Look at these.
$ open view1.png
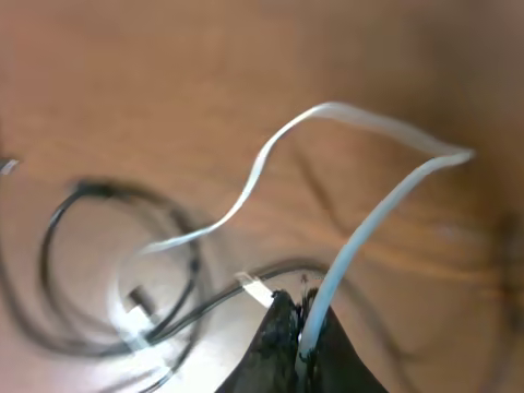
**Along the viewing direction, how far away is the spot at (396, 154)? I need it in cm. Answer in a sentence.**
I'd estimate 30.9 cm.

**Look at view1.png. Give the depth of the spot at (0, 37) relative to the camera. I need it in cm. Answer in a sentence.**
It's roughly 33.2 cm from the lens.

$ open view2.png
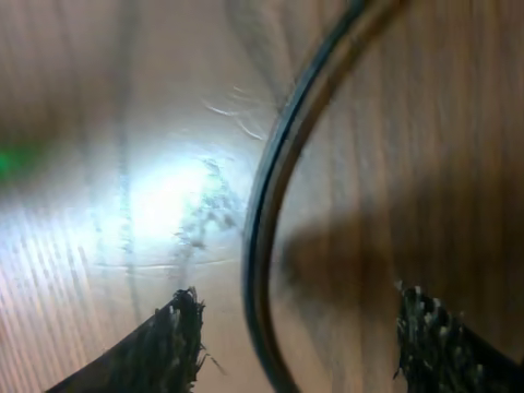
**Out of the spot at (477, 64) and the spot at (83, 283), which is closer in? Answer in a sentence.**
The spot at (477, 64) is in front.

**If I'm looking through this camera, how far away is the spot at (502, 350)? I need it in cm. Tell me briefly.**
Depth: 9.5 cm.

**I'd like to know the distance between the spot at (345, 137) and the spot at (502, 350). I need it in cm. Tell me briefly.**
roughly 7.6 cm

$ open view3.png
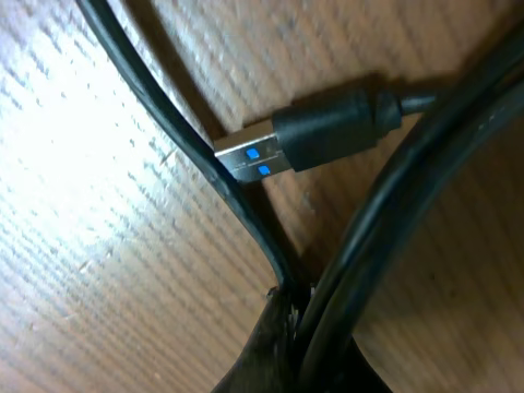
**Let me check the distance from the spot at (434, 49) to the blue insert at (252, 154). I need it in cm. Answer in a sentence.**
It's about 4.1 cm.

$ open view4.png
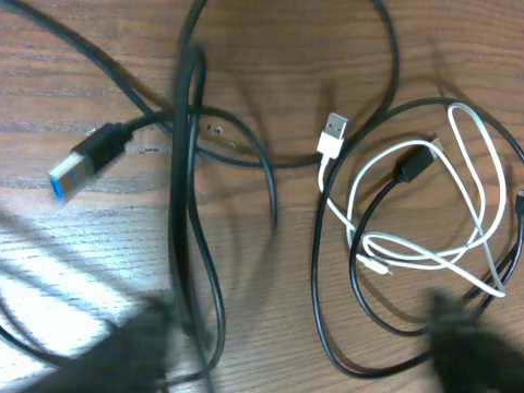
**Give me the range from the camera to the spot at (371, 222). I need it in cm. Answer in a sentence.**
I'd say 25.6 cm.

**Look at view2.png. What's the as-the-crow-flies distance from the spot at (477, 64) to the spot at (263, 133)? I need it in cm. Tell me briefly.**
6.0 cm or so.

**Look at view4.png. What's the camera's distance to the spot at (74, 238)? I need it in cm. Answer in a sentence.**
I'd say 21.1 cm.

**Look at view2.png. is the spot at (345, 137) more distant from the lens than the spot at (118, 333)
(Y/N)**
N

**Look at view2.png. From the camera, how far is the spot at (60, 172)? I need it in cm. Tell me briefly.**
14.2 cm, roughly.

